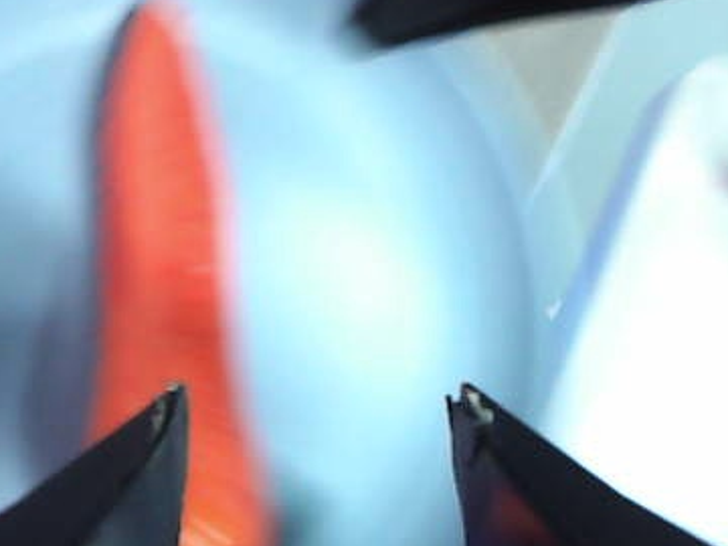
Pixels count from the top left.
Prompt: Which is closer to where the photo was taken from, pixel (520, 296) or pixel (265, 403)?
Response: Pixel (265, 403)

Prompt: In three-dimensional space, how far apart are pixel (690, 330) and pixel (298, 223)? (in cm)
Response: About 16.2 cm

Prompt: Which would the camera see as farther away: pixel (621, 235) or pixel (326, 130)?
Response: Pixel (621, 235)

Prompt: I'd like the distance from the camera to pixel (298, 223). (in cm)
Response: About 27.7 cm

